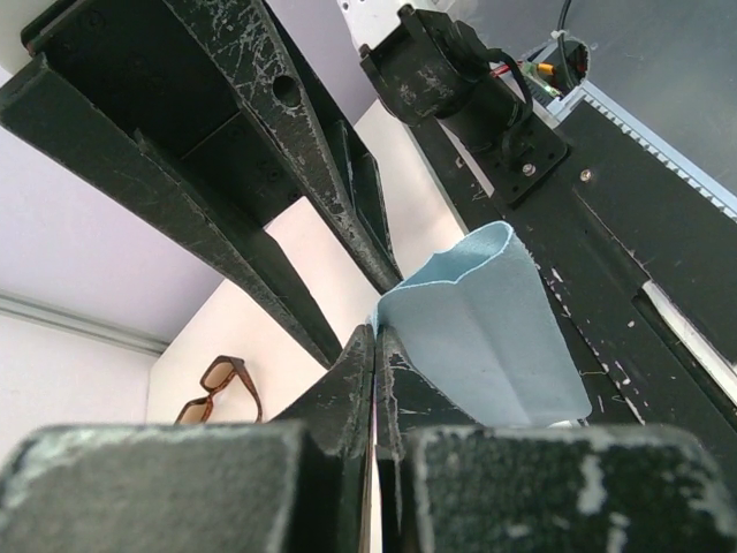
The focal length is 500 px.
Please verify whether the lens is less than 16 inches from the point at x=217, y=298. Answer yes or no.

No.

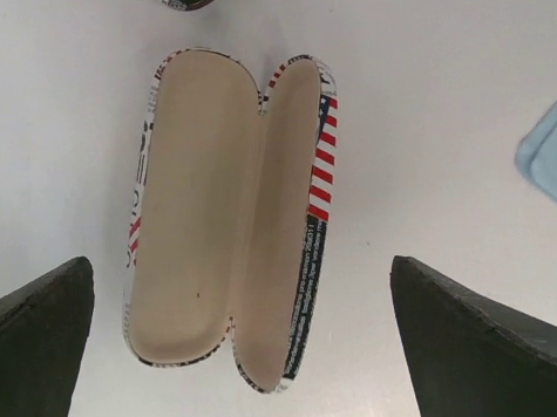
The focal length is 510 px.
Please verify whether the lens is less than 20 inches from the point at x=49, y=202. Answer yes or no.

Yes.

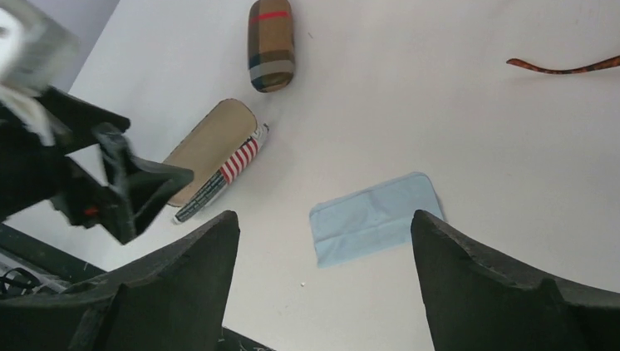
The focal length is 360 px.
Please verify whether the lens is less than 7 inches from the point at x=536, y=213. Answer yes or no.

No.

